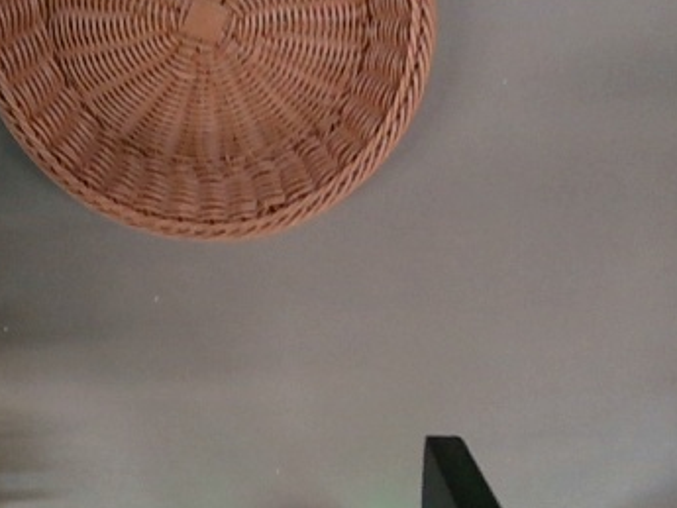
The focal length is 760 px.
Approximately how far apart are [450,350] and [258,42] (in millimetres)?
312

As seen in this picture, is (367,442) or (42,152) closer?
(42,152)

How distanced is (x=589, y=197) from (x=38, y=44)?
42.2 cm

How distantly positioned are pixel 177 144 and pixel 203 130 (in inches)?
0.87

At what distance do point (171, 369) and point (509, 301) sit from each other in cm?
29.1

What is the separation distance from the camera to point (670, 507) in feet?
2.523

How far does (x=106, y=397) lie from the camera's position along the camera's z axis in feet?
2.195

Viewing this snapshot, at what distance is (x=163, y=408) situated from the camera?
2.231ft

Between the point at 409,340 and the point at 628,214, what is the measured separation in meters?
0.200

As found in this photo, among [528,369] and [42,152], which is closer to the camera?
[42,152]

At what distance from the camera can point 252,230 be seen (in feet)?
1.747

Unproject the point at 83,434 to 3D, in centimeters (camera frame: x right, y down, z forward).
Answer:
(-23.4, 16.5, 68.9)

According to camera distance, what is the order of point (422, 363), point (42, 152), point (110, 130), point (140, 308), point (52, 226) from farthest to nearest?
point (422, 363)
point (140, 308)
point (52, 226)
point (110, 130)
point (42, 152)

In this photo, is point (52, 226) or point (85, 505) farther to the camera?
point (85, 505)

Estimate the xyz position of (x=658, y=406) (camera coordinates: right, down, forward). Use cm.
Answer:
(27.9, 13.3, 70.8)

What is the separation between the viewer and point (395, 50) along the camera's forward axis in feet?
1.614

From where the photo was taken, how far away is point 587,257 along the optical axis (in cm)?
62.9

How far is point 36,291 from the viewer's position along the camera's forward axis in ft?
2.008

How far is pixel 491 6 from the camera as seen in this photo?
20.66 inches

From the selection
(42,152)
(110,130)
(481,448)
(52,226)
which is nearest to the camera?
(42,152)

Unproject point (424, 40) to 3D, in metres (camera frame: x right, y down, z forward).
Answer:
(0.053, -0.134, 0.475)

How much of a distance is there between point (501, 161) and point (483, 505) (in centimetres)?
48.0

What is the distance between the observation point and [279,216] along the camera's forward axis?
0.529 metres
